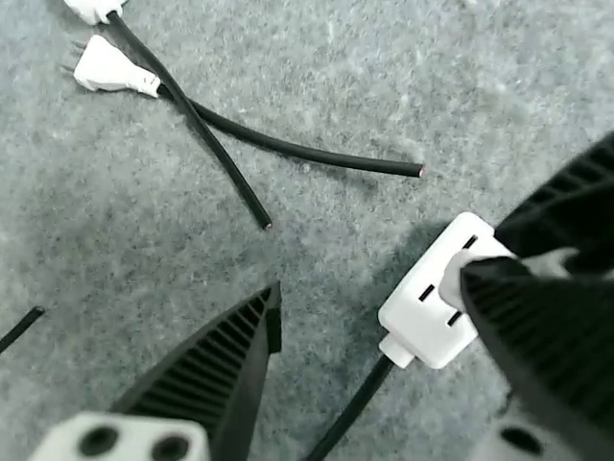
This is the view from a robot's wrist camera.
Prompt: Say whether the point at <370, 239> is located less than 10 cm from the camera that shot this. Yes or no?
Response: No.

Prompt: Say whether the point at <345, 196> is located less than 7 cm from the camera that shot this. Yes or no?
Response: No.

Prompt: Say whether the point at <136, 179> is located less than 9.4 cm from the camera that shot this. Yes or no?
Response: No.

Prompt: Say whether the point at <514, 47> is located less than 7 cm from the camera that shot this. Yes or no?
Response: No.

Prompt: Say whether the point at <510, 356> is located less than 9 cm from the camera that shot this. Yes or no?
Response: Yes.

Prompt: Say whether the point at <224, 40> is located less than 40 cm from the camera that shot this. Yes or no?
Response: Yes.

